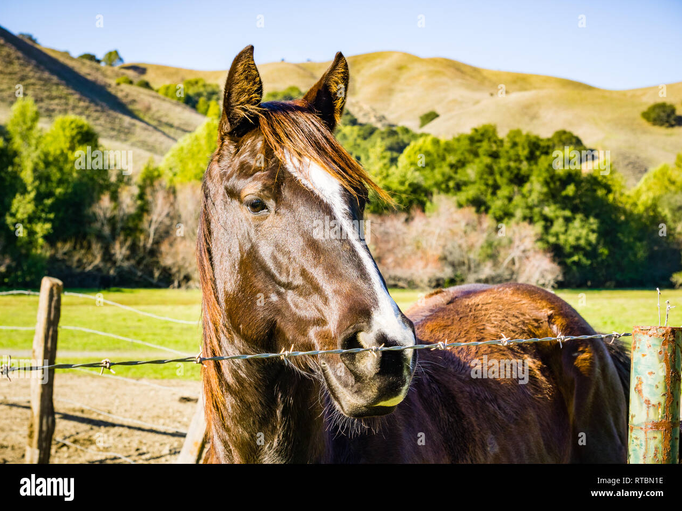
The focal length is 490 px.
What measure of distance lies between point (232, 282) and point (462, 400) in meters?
1.55

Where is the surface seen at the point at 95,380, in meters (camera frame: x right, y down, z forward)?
(-5.09, 2.59, 10.13)

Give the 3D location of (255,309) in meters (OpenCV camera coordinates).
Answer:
(-0.33, 0.21, 1.90)

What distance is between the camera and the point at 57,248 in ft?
99.2

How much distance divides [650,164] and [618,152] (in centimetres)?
473

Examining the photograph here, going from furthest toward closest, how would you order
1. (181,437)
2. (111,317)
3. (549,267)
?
(549,267), (111,317), (181,437)

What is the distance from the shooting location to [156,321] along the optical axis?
18133 millimetres

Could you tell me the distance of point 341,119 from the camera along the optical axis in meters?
2.37

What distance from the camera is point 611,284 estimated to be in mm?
37291

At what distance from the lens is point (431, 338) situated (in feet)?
10.1

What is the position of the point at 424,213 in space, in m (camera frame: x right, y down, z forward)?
(6.12, -3.08, 35.59)

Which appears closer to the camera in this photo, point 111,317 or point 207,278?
point 207,278

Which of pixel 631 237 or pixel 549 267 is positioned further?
pixel 631 237

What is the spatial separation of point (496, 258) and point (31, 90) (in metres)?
68.5

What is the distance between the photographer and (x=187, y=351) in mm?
12012

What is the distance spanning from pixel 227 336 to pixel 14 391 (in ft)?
28.4

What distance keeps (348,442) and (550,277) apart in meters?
31.3

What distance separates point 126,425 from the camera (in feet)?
22.8

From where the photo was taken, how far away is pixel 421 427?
7.85 feet

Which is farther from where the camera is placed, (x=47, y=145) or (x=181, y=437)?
(x=47, y=145)

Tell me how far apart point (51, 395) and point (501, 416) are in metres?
4.43

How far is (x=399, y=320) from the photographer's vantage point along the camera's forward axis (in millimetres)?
1559
